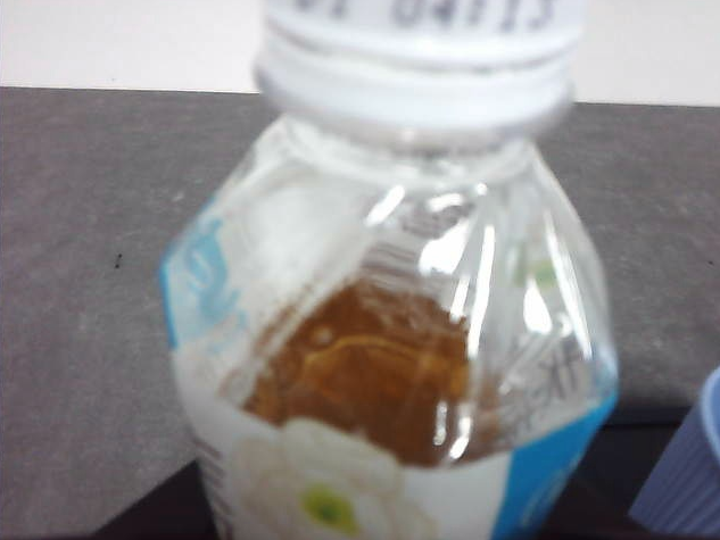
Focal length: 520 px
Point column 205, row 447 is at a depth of 8.0 cm.
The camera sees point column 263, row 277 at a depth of 29.1 cm.
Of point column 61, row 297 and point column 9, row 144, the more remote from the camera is point column 9, row 144.
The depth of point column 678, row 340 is 35.2 cm.
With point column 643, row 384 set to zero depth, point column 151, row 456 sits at -5.4 cm.
